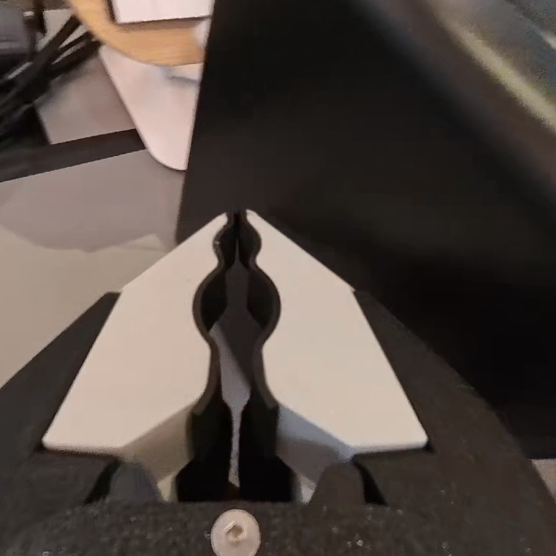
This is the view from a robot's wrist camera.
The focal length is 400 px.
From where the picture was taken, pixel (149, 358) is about 3 in away.
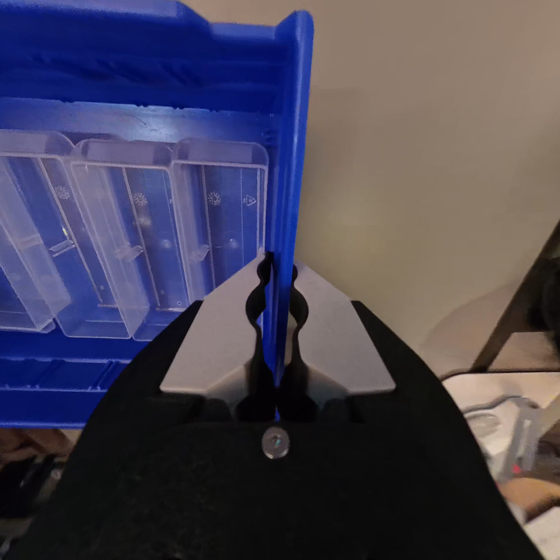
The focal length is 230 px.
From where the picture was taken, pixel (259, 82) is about 4 in away.
